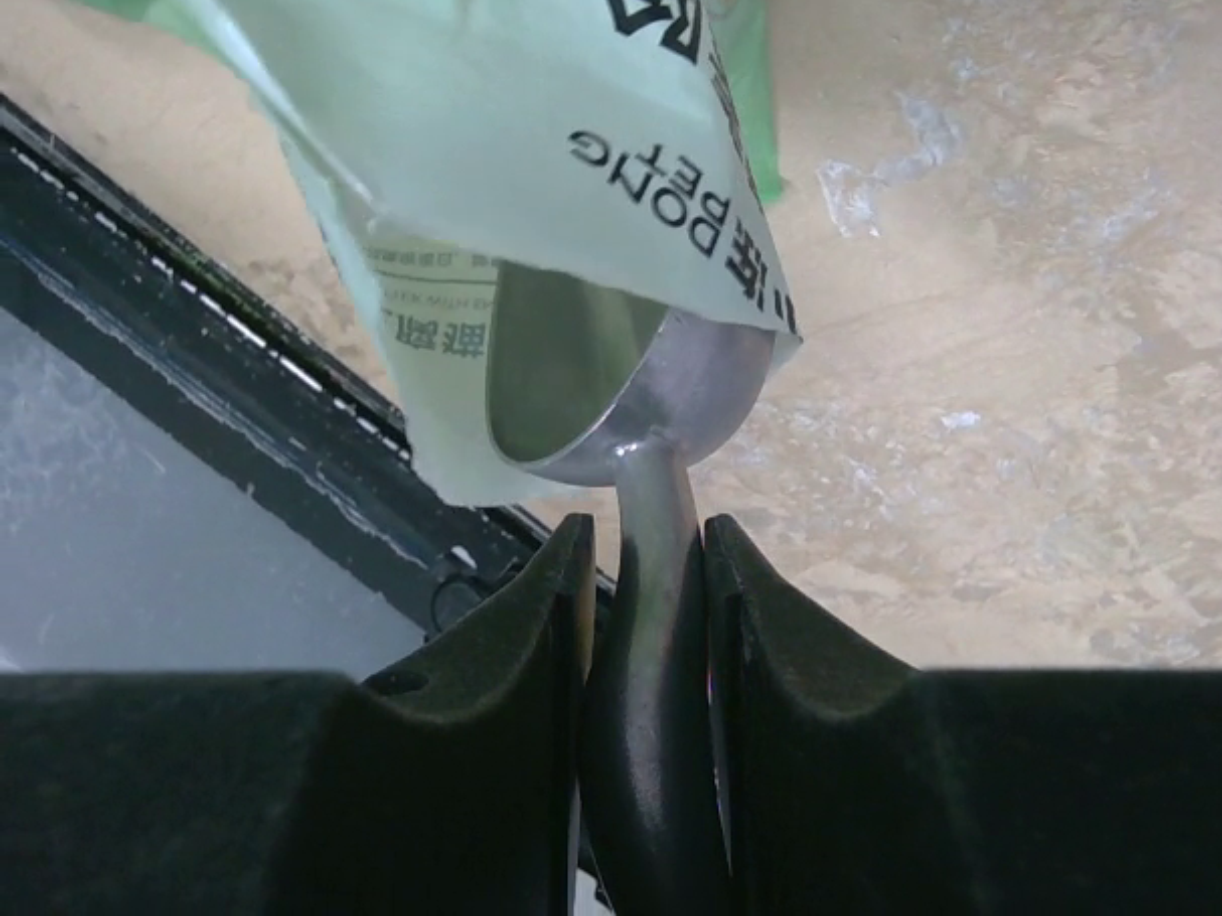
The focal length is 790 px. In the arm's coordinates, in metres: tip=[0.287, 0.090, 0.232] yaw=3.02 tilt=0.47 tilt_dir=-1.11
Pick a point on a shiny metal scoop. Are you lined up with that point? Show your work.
Shiny metal scoop: pixel (649, 554)
Where the gripper would land: (795, 239)
Error right in the image ~ 0.005 m (as if seen from straight overhead; perspective puts the point's pixel left of the landing spot)
Error up in the image ~ 0.007 m (as if seen from straight overhead; perspective puts the point's pixel below the landing spot)
Image right, in the arm's axes = (cos(yaw), sin(yaw)) = (cos(3.02), sin(3.02)) = (-0.993, 0.121)
Image up, in the arm's axes = (-sin(yaw), cos(yaw)) = (-0.121, -0.993)
Move = error right * image right + error up * image up = 0.005 * (-0.993, 0.121) + 0.007 * (-0.121, -0.993) = (-0.006, -0.006) m
Target = tip + move = (0.287, 0.090) + (-0.006, -0.006) = (0.281, 0.084) m
Length of the move = sqrt((-0.006)**2 + (-0.006)**2) = 0.008 m
Lined up (within 0.02 m)? 0.008 < 0.02, so yes
